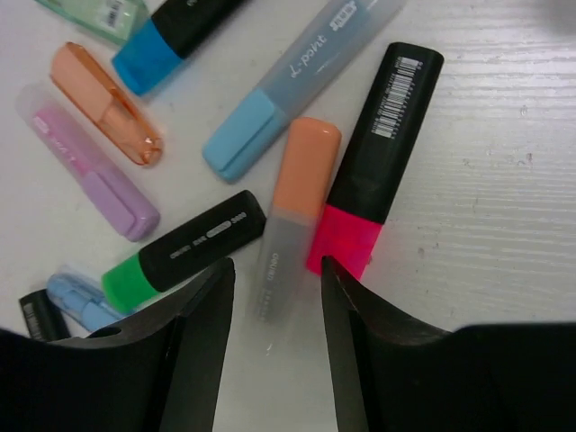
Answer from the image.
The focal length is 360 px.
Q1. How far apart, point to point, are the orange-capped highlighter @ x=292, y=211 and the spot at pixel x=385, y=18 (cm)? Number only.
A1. 9.3

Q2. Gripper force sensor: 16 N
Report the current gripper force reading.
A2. The gripper force sensor reads 16 N.

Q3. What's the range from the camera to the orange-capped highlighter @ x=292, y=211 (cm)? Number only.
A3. 16.3

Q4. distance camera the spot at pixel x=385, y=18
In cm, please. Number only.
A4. 15.2

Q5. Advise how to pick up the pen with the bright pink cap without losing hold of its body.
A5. Grip it across the middle of its black body rather than by the cap, which could pull off.

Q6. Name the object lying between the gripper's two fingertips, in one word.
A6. Highlighter

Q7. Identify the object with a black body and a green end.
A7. A green highlighter marker

